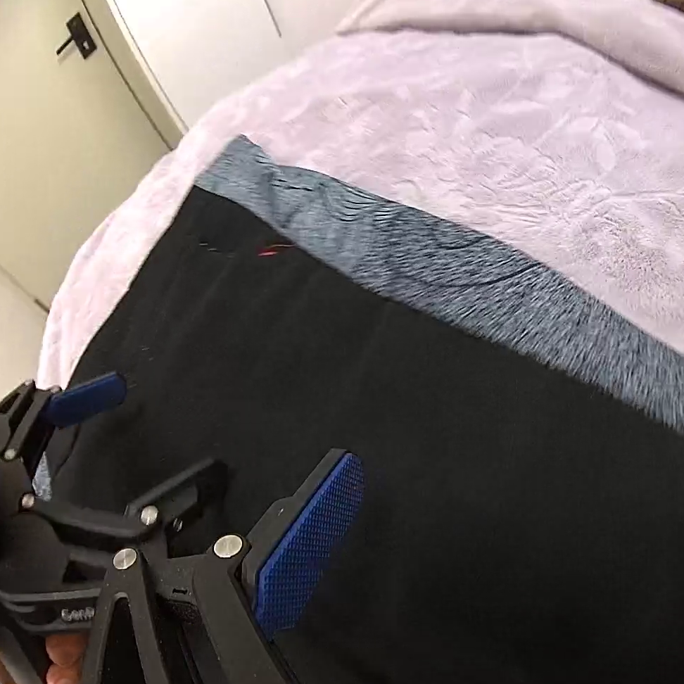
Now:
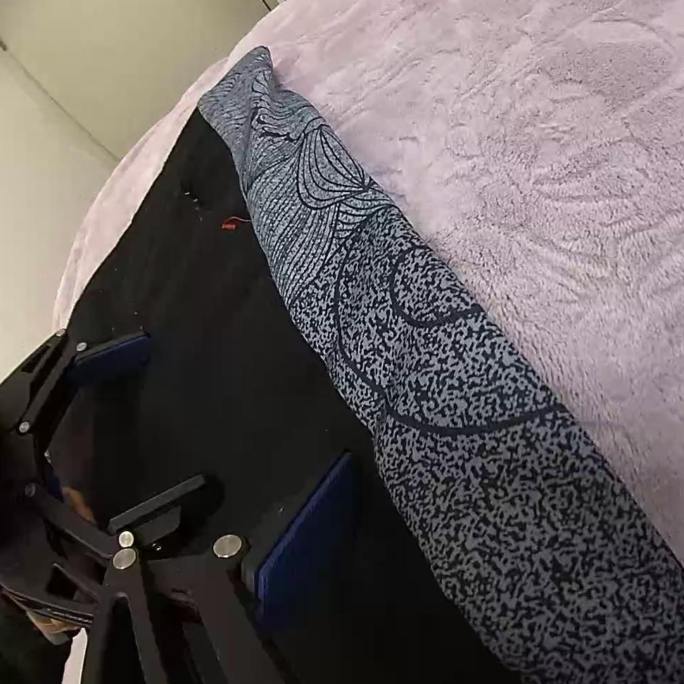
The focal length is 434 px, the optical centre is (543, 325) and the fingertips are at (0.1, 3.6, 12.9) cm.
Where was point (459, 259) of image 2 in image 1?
[468, 222]
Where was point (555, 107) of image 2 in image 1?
[496, 148]
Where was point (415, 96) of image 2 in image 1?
[400, 157]
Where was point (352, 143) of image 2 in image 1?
[361, 186]
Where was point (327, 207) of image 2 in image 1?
[362, 217]
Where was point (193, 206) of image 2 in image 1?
[211, 253]
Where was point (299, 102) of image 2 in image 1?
[297, 169]
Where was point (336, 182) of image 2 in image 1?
[363, 203]
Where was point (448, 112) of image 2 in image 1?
[432, 161]
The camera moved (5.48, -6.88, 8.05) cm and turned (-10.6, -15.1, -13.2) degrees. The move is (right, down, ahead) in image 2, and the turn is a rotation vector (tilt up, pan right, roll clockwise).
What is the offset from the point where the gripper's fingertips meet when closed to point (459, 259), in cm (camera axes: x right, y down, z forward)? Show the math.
In image 1: (468, 222)
Lens distortion: small
Corrected for the turn = (468, 222) rotated by (10.6, 15.1, 13.2) degrees = (618, 131)
Parallax in x = 618 - 459 = 159 px
Pixels from centre = 618 - 543 = 75 px
Depth = (focal length * move right - pixels from centre * move ahead) / parallax = (434 * 5.48 - 75 * 8.05) / 159 = (2378.32 - 603.75) / 159 = 1774.57 / 159 = 11.2 cm
Right of the camera = (x - centre x) * depth / focal length = (459 - 543) * 11.2 / 434 = -2.2 cm
Down from the camera = (y - centre y) * depth / focal length = (259 - 325) * 11.2 / 434 = -1.7 cm
Offset = (right, down, depth) - fingertips = (-2.2, -1.7, 11.2) - (0.1, 3.6, 12.9) = (-2.3, -5.3, -1.7) cm
If I closed now, would that point be between the fingertips? no
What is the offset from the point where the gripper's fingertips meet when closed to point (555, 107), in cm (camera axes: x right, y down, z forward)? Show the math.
In image 1: (496, 148)
Lens distortion: large, but it mostly cancels out here
Corrected for the turn = (496, 148) rotated by (10.6, 15.1, 13.2) degrees = (669, 48)
Parallax in x = 669 - 555 = 114 px
Pixels from centre = 669 - 543 = 126 px
Depth = (focal length * move right - pixels from centre * move ahead) / parallax = (434 * 5.48 - 126 * 8.05) / 114 = (2378.32 - 1014.3) / 114 = 1364.02 / 114 = 12.0 cm
Right of the camera: about 0.4 cm
Down from the camera: about -6.6 cm
Offset = (right, down, depth) - fingertips = (0.4, -6.6, 12.0) - (0.1, 3.6, 12.9) = (0.3, -10.2, -0.9) cm
If I closed now, would that point be between the fingertips? no
